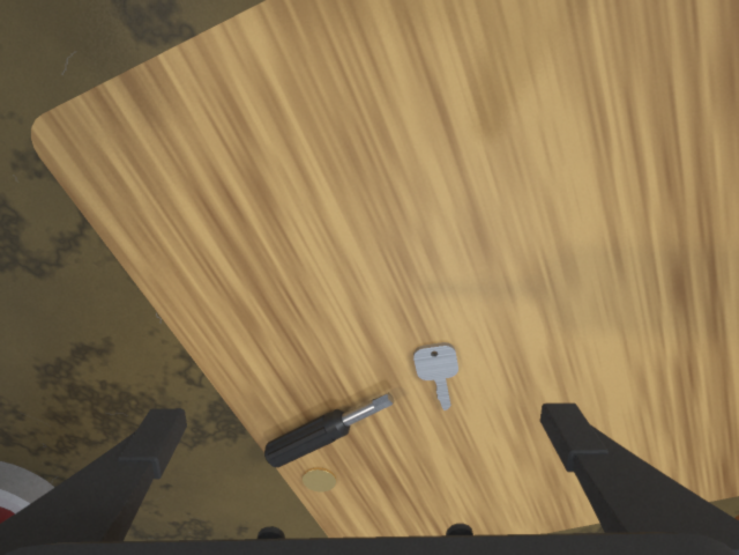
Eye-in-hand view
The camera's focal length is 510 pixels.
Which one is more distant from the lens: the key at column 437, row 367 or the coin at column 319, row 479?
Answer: coin
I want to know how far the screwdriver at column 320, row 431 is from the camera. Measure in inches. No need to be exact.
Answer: 11
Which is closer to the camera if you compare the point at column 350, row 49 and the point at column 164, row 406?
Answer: point at column 350, row 49
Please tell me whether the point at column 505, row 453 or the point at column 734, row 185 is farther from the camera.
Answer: point at column 505, row 453
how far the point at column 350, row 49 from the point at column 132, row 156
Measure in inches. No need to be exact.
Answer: 4
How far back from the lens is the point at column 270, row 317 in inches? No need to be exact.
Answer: 10
